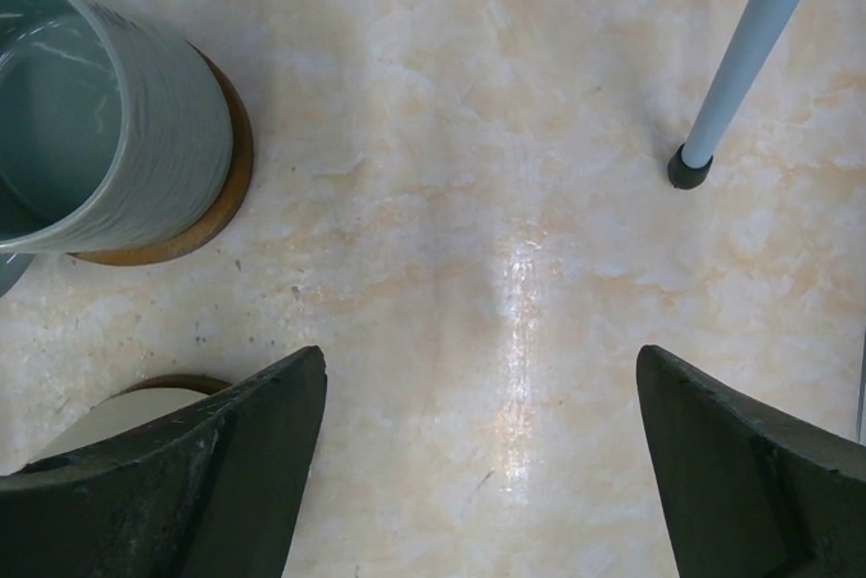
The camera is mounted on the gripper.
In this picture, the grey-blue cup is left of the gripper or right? left
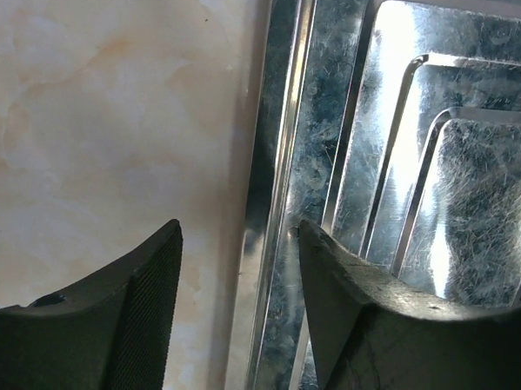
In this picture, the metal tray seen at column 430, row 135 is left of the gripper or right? right
